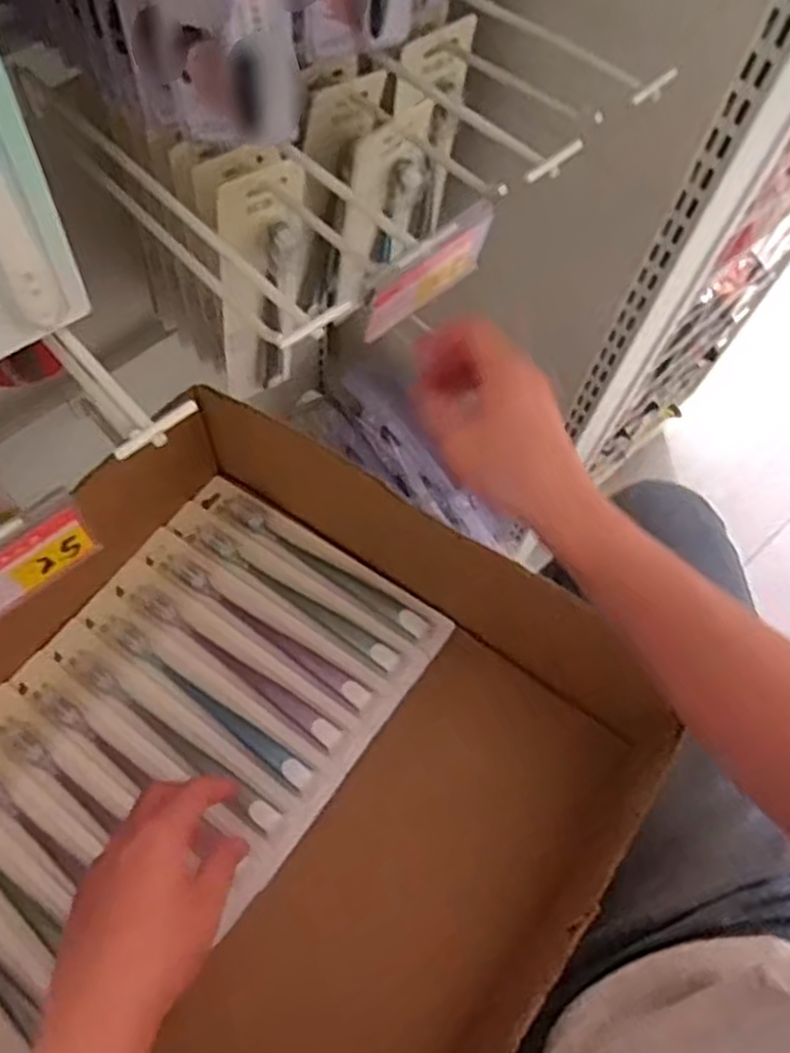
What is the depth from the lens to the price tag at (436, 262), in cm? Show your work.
Edges: (491, 202), (367, 342)
True span across the line of sight ≈ 9.4 cm
Apparent span = √((491 - 367)² + (342 - 202)²) = 187 px
Focal length ≈ 790 px
Depth = focal length × true span / apparent span = 790 × 9.4 / 187 = 39.7 cm
